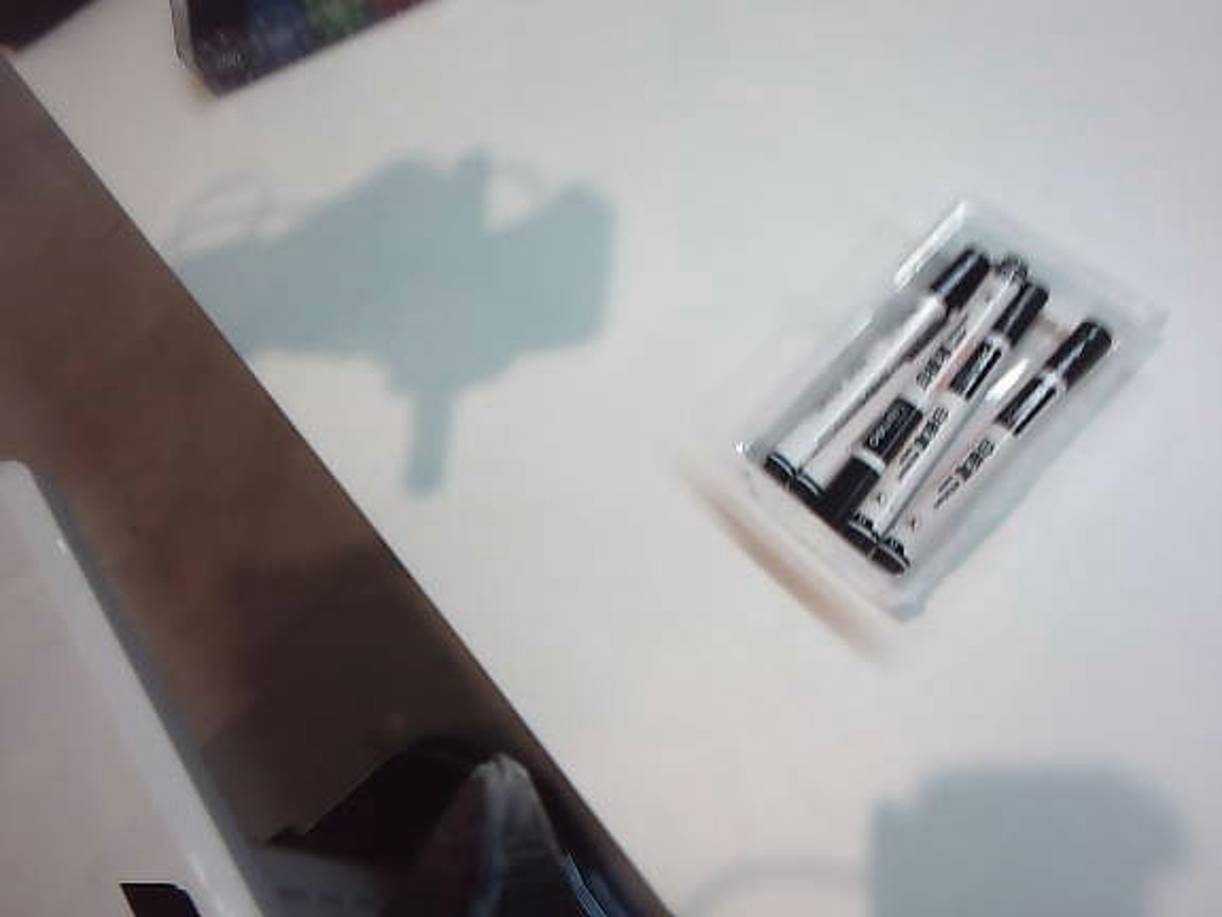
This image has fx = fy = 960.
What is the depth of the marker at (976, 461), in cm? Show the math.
True size ~ 14.4 cm
Edge pixels: (883, 564), (1101, 326)
Size in pixels = sqrt((1101 - 883)**2 + (564 - 326)**2) = 323 px
Distance from the camera = focal length * true size / size in pixels = 960 * 14.4 / 323 = 42.8 cm
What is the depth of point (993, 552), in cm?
41.9
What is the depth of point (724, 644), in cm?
43.3
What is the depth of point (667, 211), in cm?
52.7
